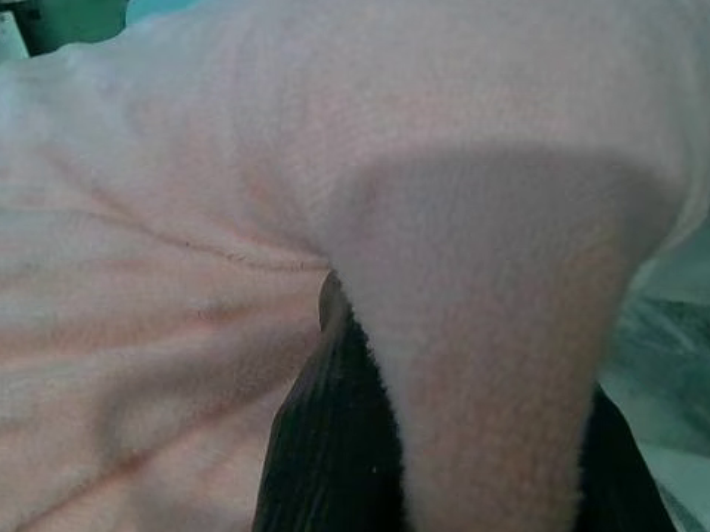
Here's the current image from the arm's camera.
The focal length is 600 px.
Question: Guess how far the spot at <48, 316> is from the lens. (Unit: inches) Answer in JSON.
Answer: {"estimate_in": 4.3}

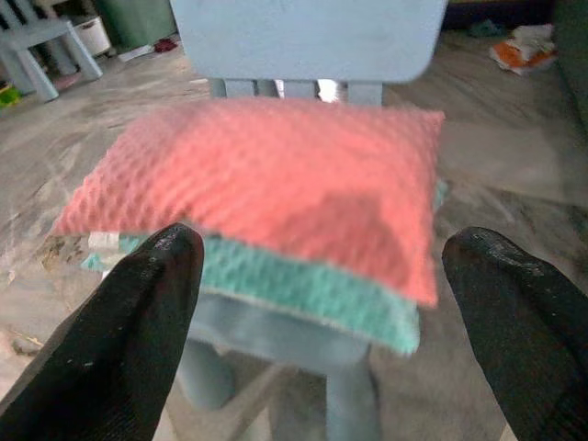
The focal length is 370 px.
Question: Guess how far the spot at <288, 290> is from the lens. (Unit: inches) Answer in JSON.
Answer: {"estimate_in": 15.1}

